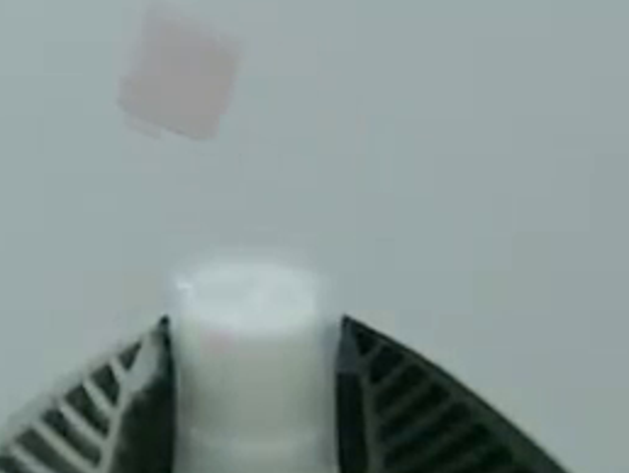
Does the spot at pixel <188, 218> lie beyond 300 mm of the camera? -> yes
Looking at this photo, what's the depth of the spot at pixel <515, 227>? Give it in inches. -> about 22.4 in
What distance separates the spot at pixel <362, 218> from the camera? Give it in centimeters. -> about 55.7 cm
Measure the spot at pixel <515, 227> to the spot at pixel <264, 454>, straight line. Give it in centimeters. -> about 45.7 cm
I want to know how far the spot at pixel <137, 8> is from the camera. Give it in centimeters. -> about 51.8 cm
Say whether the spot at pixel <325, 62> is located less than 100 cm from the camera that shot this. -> yes
